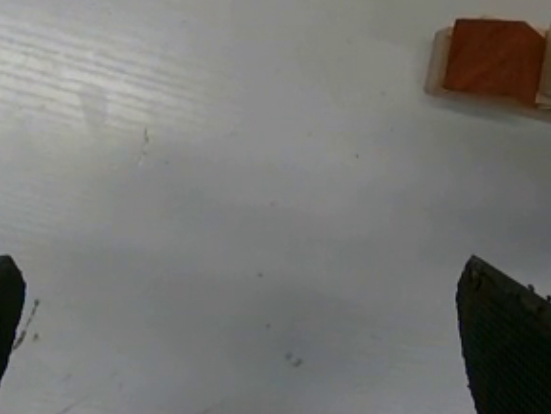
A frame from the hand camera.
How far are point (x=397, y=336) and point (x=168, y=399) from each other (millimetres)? 110
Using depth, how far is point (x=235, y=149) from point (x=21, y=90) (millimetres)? 95
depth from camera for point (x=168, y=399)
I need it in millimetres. 340
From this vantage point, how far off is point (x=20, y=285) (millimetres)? 155
